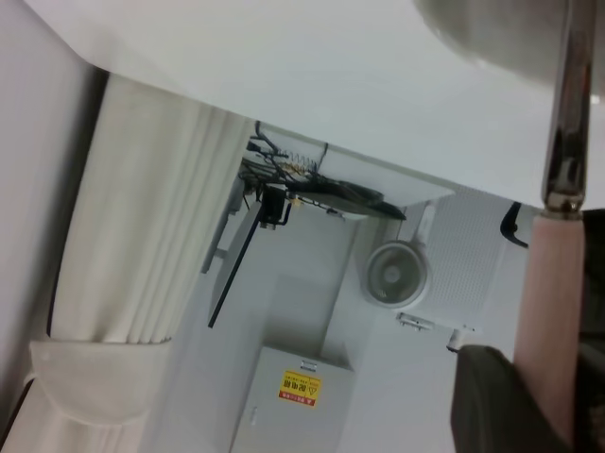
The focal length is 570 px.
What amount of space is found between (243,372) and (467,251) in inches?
56.19

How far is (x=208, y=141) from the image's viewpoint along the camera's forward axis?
2.411ft

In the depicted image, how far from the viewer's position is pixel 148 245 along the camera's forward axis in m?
0.724

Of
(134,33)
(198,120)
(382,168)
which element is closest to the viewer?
(134,33)

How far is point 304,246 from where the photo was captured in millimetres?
3270

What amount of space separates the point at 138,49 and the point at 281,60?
6.88 inches

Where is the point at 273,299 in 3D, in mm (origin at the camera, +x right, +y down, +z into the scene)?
(-138, 390, 3296)

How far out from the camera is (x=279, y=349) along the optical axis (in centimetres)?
330.4

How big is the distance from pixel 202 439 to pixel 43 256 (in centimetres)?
285.3

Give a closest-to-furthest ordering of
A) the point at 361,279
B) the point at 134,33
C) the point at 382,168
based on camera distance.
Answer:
the point at 134,33 < the point at 382,168 < the point at 361,279

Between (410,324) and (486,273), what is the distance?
51.2 centimetres

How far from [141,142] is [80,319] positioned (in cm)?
23.3

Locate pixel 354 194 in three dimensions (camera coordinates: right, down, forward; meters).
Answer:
(0.166, -0.108, 1.664)

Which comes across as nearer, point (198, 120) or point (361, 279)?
point (198, 120)

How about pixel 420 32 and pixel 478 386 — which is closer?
pixel 478 386

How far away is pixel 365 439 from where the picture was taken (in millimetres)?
3291

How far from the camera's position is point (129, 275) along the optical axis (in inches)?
28.53

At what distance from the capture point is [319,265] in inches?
129.00

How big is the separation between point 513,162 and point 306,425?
2.996 meters

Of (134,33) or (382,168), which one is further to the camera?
(382,168)

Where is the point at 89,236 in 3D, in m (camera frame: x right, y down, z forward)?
(-0.253, 0.005, 0.703)

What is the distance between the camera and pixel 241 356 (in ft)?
10.887

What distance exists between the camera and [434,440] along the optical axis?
3.272 m
